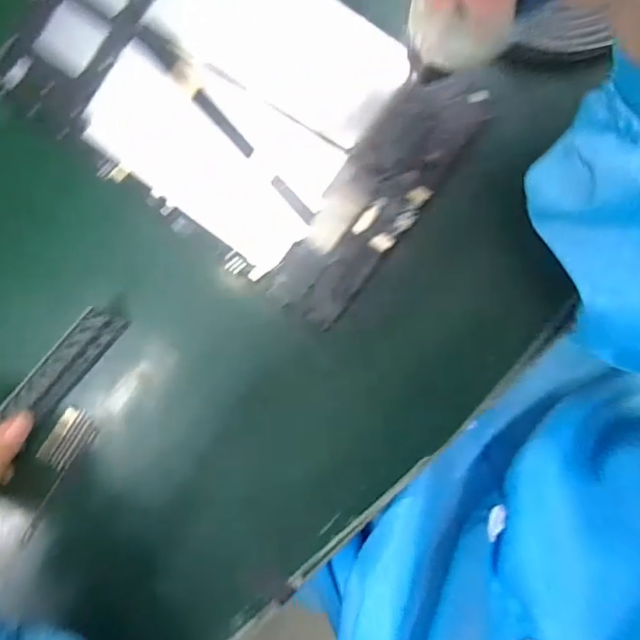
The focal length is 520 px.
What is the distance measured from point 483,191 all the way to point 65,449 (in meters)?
0.301

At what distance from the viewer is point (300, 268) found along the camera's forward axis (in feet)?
0.915

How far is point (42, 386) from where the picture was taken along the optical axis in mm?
286

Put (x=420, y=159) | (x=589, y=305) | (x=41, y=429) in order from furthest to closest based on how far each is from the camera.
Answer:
(x=41, y=429) → (x=420, y=159) → (x=589, y=305)

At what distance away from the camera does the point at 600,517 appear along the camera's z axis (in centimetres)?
27.4

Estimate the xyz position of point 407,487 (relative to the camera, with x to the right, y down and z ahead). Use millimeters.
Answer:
(49, 95, 315)

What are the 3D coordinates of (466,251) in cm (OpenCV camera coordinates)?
(9.0, -4.6, 33.3)

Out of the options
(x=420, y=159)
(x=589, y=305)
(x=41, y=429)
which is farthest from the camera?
(x=41, y=429)

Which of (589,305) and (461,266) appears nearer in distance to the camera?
(589,305)

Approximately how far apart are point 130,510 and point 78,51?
0.276 m

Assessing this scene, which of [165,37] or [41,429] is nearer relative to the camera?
[165,37]

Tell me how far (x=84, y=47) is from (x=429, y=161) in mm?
197

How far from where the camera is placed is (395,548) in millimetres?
300

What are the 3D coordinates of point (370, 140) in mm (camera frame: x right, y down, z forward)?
(26, -96, 269)

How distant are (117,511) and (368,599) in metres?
0.162

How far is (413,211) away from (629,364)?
14.7 centimetres

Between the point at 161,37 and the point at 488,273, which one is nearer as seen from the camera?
the point at 161,37

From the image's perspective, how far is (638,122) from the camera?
7.30 inches

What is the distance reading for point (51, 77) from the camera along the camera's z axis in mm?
262

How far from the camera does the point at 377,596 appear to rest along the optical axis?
0.287 m

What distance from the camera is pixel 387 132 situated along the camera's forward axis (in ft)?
0.878

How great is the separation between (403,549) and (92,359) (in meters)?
0.207

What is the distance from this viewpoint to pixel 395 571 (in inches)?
11.54
